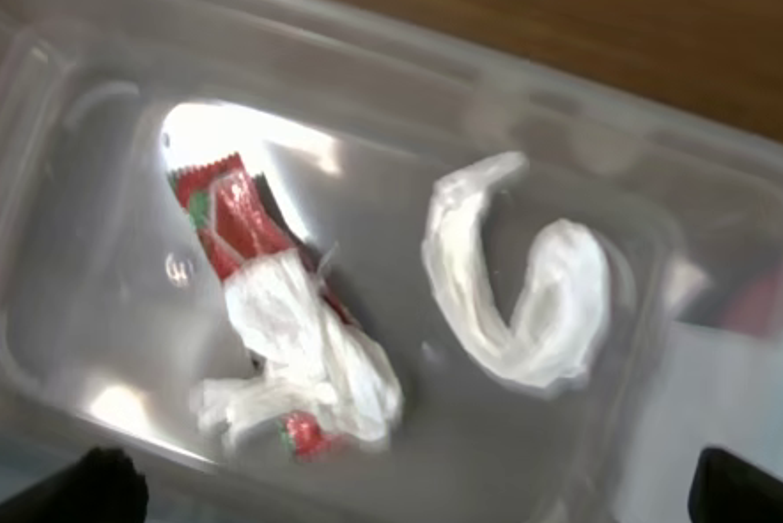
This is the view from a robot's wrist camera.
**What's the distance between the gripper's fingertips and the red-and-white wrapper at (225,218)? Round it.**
~17 centimeters

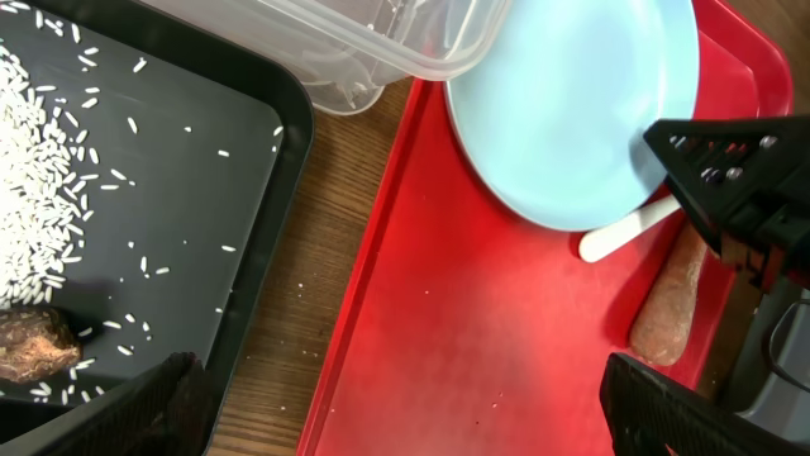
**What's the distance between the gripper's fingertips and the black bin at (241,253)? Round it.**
~14 centimeters

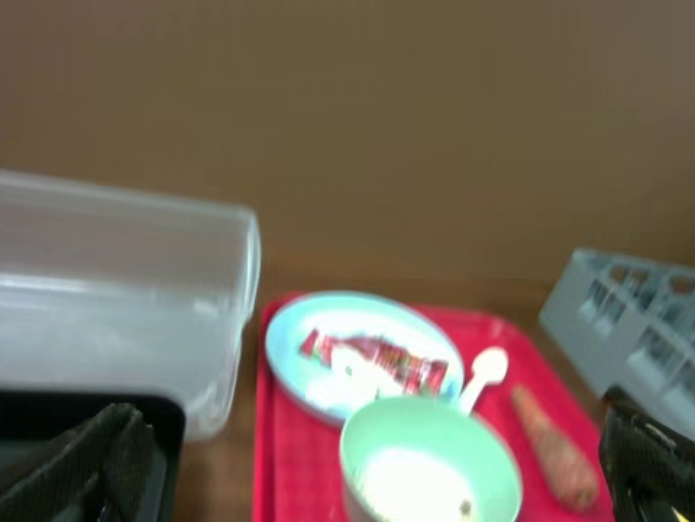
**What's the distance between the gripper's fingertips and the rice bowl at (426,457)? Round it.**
~28 centimeters

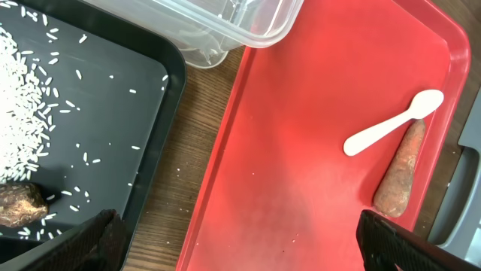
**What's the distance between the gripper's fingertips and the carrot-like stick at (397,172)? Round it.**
~28 centimeters

